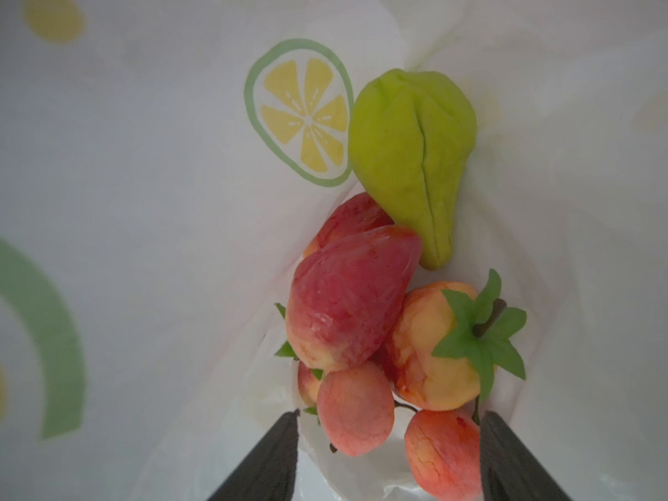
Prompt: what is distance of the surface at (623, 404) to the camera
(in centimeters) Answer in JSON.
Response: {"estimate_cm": 9.7}

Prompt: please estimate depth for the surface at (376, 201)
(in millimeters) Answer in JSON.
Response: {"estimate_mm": 130}

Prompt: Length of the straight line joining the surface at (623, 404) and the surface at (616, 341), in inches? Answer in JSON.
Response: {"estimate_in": 0.9}

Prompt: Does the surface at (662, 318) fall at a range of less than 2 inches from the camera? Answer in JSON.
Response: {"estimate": false}

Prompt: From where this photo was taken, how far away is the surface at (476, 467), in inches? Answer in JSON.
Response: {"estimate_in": 2.5}

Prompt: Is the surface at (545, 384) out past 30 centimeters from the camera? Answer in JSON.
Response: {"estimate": false}

